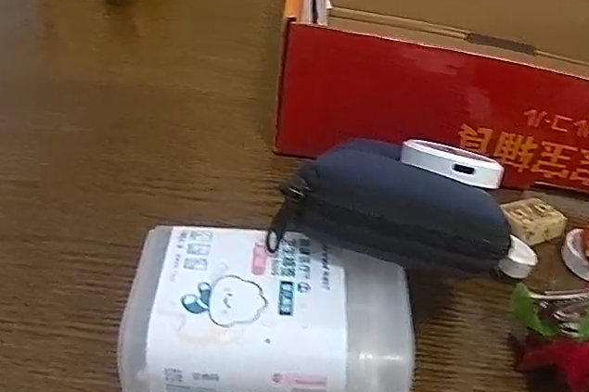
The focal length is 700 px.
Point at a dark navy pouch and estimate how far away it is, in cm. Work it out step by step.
Pixel: (355, 197)
Edge pixels: (280, 190), (505, 220)
Apparent size = sqrt((505 - 280)^2 + (220 - 190)^2) = 227 px
Actual size ≈ 7.1 cm
Distance from the camera = focal length * actual size / apparent size = 700 * 7.1 / 227 = 21.9 cm
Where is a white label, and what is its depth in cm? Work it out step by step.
Pixel: (247, 335)
Edge pixels: (150, 323), (346, 338)
Apparent size = sqrt((346 - 150)^2 + (338 - 323)^2) = 197 px
Actual size ≈ 5.5 cm
Distance from the camera = focal length * actual size / apparent size = 700 * 5.5 / 197 = 19.5 cm
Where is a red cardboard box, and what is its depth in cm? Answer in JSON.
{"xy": [587, 88], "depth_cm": 30.2}
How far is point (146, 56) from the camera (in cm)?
42.0
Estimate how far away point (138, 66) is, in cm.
40.9
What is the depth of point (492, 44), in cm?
51.3
